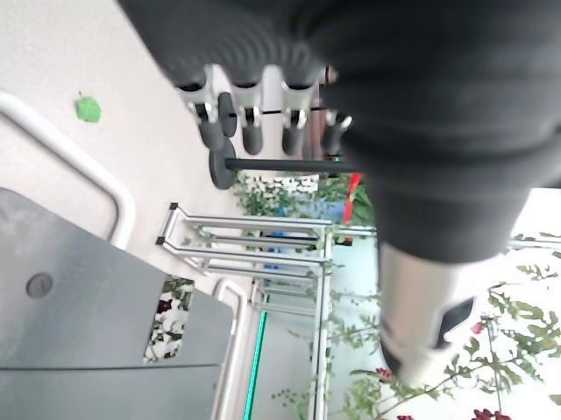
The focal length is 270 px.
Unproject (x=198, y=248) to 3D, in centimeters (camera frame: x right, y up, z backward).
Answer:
(-38.3, -9.4, -120.2)

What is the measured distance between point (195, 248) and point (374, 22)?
1225mm

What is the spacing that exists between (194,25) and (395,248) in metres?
0.086

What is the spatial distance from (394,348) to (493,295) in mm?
1270

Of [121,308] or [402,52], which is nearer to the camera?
[402,52]

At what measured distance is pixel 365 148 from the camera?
0.074 metres

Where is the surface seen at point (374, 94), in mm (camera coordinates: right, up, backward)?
(19, 29, -62)

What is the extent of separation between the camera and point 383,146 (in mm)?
68

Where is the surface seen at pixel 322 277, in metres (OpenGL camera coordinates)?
(0.124, -0.181, -0.988)

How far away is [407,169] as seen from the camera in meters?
0.067

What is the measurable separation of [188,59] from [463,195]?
9.3 cm

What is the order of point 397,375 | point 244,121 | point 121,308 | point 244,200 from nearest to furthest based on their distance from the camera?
point 397,375, point 244,121, point 121,308, point 244,200

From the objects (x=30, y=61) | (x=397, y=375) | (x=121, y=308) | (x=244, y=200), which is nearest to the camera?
(x=397, y=375)

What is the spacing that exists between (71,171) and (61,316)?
633 millimetres

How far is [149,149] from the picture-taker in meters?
1.066

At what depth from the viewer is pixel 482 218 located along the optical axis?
0.068 m

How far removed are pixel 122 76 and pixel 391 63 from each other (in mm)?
1130

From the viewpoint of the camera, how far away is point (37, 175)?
26.42 inches

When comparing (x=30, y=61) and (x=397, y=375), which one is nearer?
(x=397, y=375)

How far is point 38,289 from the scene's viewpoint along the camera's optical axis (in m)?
0.263

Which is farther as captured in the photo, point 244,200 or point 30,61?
point 244,200

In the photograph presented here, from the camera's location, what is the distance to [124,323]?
372 millimetres

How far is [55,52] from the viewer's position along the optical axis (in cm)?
70.5
